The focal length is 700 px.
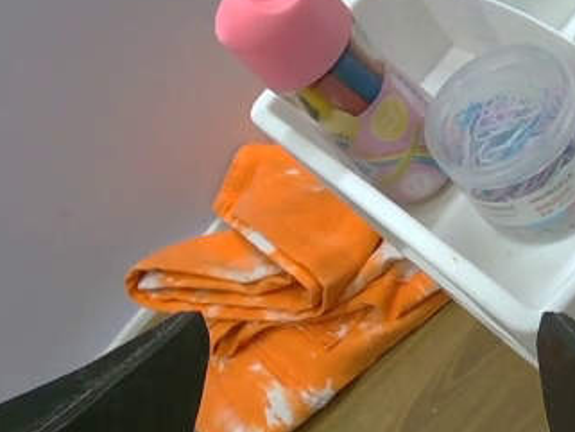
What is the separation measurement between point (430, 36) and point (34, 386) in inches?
23.99

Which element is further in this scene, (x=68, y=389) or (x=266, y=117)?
(x=266, y=117)

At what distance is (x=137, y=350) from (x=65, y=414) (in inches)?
1.07

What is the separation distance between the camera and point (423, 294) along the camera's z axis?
1.700ft

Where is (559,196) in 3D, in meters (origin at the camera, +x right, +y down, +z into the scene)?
(0.103, -0.008, 0.254)

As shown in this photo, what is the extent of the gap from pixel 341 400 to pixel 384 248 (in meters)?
0.12

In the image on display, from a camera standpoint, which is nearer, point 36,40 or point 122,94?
point 36,40

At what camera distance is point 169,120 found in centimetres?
69.7

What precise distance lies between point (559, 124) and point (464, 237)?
7.8 cm

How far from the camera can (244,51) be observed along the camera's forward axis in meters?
0.25

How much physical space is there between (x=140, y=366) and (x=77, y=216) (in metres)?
0.62

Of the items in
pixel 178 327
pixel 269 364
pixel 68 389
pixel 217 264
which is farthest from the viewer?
pixel 217 264

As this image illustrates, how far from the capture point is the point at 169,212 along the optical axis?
29.33 inches

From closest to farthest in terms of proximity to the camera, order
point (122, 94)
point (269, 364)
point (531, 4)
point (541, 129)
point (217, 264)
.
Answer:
point (541, 129) < point (531, 4) < point (269, 364) < point (217, 264) < point (122, 94)

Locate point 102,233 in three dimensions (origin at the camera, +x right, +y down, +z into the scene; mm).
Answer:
(-178, 18, 728)

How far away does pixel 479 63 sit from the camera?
270 mm

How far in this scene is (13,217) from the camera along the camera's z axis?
0.68 meters

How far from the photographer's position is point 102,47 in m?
0.64

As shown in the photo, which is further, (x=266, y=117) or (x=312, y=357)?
(x=312, y=357)

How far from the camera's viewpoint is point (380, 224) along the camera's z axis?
0.27 metres

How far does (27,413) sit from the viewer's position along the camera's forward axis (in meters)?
0.10

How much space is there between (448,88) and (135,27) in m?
0.43

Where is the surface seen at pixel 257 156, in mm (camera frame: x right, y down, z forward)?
(-29, -59, 728)
